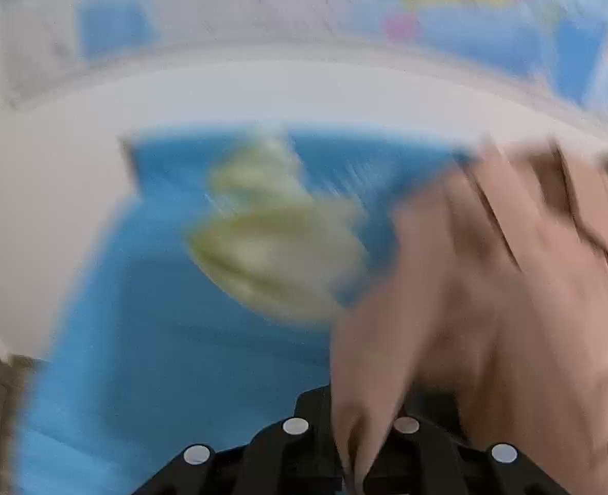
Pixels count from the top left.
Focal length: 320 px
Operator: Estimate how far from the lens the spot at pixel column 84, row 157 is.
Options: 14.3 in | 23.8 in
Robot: 14.3 in
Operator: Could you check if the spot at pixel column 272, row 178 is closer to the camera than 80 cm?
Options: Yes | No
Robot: Yes
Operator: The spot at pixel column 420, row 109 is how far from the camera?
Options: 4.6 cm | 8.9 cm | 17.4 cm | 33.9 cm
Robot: 33.9 cm
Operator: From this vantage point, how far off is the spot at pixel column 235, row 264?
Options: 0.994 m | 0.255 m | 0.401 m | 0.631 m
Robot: 0.255 m
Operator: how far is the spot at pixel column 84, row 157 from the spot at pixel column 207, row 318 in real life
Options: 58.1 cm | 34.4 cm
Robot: 34.4 cm
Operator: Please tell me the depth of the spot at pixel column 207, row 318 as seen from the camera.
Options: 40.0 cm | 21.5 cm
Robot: 21.5 cm
